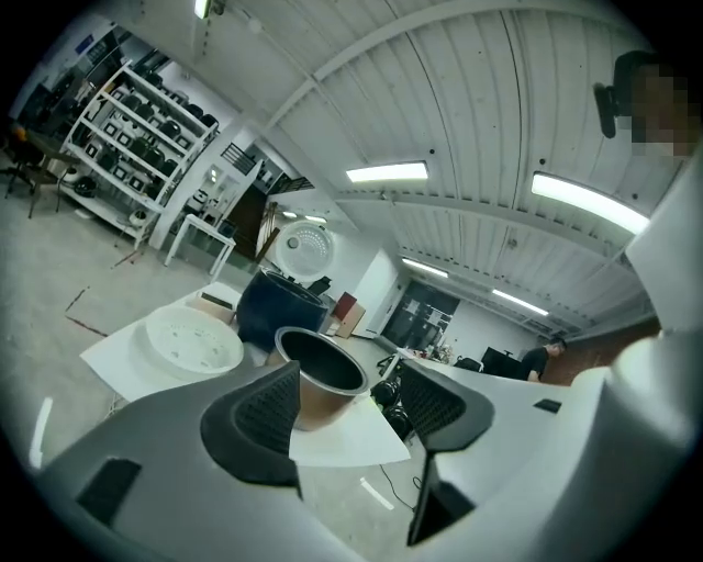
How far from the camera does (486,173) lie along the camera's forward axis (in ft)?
4.369

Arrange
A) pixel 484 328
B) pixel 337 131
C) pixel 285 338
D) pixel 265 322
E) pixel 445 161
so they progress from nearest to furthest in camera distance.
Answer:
pixel 285 338
pixel 265 322
pixel 445 161
pixel 337 131
pixel 484 328

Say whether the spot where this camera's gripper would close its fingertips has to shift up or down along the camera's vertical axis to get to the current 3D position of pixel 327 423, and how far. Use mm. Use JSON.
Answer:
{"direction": "down", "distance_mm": 236}

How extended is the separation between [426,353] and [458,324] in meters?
2.568

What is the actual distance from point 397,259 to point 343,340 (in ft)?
8.622

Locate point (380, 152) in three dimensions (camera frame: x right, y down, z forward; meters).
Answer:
(0.387, -1.769, 1.929)

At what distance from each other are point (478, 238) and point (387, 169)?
1884mm

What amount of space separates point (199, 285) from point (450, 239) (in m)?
4.246

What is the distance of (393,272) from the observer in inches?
184.69

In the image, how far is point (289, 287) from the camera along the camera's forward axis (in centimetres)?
63.1

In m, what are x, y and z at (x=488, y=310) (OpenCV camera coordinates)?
(3.716, 0.813, 3.764)

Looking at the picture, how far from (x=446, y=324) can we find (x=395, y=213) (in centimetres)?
326.5

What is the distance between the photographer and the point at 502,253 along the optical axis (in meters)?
2.180

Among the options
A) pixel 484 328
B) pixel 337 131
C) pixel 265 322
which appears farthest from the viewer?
pixel 484 328

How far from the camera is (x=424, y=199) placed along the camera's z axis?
7.316 ft

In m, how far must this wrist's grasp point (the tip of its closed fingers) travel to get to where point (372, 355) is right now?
4.075

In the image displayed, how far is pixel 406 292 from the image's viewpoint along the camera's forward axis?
5.063 metres

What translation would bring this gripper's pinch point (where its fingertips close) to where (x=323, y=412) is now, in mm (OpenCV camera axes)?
(-60, 186, 142)

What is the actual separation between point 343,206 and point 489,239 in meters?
3.178

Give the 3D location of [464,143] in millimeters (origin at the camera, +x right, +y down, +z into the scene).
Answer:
(1120, -1381, 1187)

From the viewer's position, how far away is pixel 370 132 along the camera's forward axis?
1685mm

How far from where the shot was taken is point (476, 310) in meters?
3.979

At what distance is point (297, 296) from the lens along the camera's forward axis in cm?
44.1

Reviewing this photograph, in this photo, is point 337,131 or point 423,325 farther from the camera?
point 423,325

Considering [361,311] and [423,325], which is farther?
[423,325]

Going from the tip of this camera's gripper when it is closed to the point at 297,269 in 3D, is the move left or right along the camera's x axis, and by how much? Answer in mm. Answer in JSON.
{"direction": "left", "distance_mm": 243}

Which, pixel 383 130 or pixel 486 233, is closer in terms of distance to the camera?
pixel 383 130
